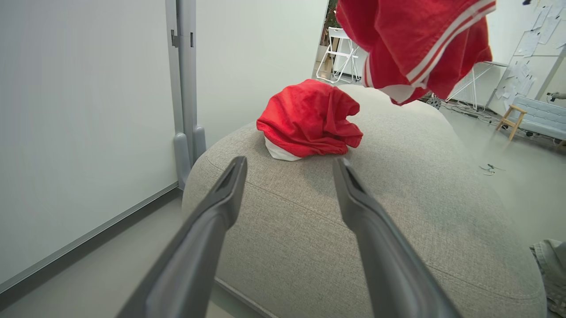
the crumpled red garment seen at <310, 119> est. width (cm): 16.3
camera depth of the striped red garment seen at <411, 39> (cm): 20.6
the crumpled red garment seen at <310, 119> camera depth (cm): 31.9
